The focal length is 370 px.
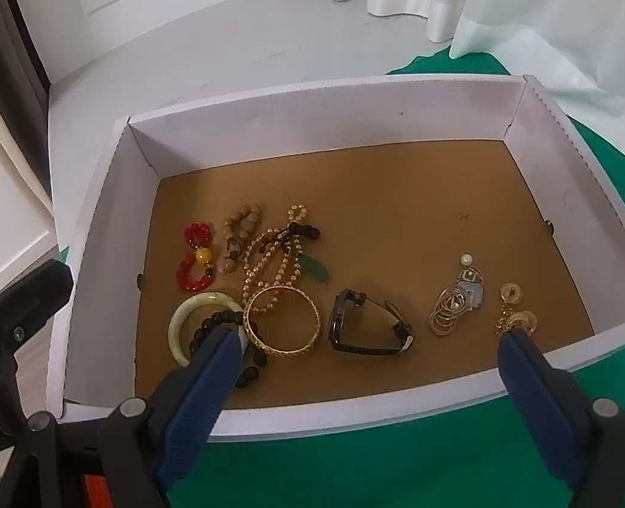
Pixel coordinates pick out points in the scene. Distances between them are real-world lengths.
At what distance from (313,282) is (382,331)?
0.257ft

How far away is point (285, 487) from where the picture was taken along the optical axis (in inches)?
10.00

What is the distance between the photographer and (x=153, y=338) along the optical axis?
32.7 centimetres

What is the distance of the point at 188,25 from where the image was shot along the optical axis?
69.8 centimetres

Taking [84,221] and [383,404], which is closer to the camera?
[383,404]

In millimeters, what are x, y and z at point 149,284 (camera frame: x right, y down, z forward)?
(-170, 34, 358)

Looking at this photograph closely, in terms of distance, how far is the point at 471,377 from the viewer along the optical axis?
19.7 centimetres

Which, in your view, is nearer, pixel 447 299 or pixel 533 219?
pixel 447 299

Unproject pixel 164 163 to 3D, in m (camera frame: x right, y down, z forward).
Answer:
(-0.181, -0.104, 0.412)

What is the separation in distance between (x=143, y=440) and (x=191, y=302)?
27.5 centimetres

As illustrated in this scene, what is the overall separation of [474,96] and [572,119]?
22.8cm

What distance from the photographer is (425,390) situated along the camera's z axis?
19.7 cm

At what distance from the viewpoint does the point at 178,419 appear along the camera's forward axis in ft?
0.248

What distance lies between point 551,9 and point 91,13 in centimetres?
91.5

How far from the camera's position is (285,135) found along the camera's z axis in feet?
1.320

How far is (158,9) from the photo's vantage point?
2.270 feet

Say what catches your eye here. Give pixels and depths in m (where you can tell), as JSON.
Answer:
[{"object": "white cardboard box", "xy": [350, 111], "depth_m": 0.381}, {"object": "gold bangle", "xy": [284, 321]}, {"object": "dark watch", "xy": [368, 323], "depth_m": 0.320}, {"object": "pearl necklace", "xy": [278, 253]}, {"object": "green cloth", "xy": [434, 504], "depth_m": 0.235}]

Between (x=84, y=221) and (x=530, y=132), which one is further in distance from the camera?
(x=530, y=132)
